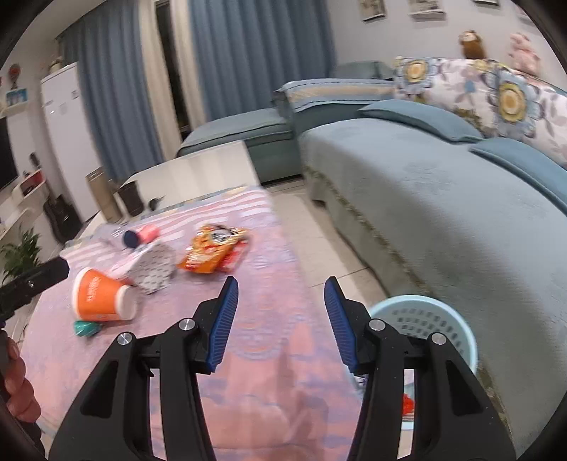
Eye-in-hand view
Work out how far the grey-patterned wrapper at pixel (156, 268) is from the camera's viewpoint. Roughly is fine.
Along the camera's viewing axis, the grey-patterned wrapper at pixel (156, 268) is 298 millimeters out.

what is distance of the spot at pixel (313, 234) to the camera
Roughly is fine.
The camera sees the spot at pixel (313, 234) at a depth of 980 millimeters.

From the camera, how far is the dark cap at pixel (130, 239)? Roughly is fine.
The distance between the lens and the dark cap at pixel (130, 239) is 388 millimeters.

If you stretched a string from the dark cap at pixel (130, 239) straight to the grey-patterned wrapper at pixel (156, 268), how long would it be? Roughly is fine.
The real-world distance between the dark cap at pixel (130, 239) and the grey-patterned wrapper at pixel (156, 268) is approximately 162 millimeters.

